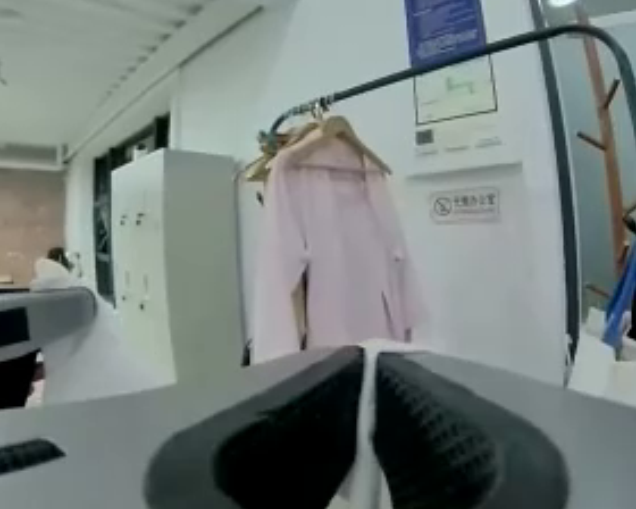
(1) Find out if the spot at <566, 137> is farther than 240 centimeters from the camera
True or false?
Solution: False.
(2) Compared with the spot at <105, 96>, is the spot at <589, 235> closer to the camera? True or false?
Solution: True.
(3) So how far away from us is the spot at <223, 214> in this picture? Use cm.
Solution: 185.1 centimeters.
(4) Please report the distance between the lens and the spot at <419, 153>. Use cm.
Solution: 114.7 centimeters.
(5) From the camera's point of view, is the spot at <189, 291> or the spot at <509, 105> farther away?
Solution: The spot at <189, 291>.
